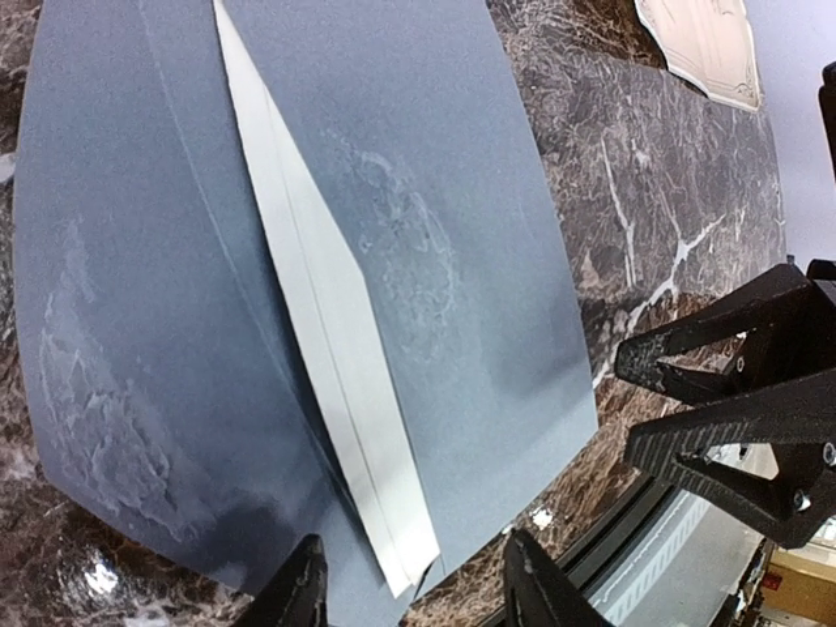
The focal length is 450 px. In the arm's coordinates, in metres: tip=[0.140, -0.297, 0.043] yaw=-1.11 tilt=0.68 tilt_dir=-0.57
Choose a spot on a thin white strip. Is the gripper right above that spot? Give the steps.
Thin white strip: pixel (323, 284)
Spot straight below the gripper: (352, 500)
Gap right in the picture ≈ -0.005 m
Gap up in the picture ≈ 0.060 m
Picture right, in the arm's axes = (cos(yaw), sin(yaw)) = (cos(-1.11), sin(-1.11)) = (0.445, -0.896)
Picture up, in the arm's axes = (-sin(yaw), cos(yaw)) = (0.896, 0.445)
Move = gap right × picture right + gap up × picture up = -0.005 × (0.445, -0.896) + 0.060 × (0.896, 0.445) = (0.052, 0.031) m
Target = tip + move = (0.140, -0.297) + (0.052, 0.031) = (0.192, -0.266) m
Length of the move = √(0.052² + 0.031²) = 0.061 m
Lined up (within 0.02 m)? 0.061 ≥ 0.02, so no
